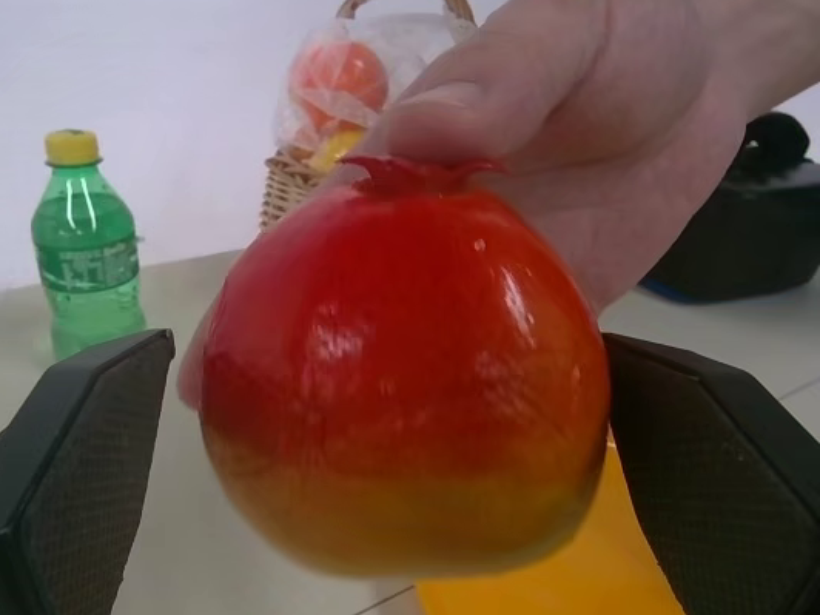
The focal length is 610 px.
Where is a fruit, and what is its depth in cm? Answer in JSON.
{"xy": [404, 378], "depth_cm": 7.8}
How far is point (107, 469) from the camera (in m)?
0.077
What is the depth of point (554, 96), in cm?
10.9
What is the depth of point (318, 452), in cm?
7.9
